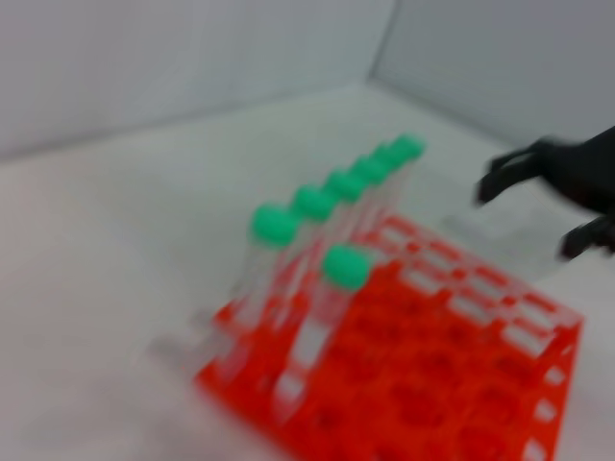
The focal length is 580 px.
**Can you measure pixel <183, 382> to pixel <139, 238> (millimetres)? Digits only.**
128

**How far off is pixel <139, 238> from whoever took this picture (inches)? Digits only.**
15.9

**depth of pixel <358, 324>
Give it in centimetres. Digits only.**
32.0

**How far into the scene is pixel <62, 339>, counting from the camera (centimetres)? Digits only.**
31.2

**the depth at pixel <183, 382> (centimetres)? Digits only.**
31.4

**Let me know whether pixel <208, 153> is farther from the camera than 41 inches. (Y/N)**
N.

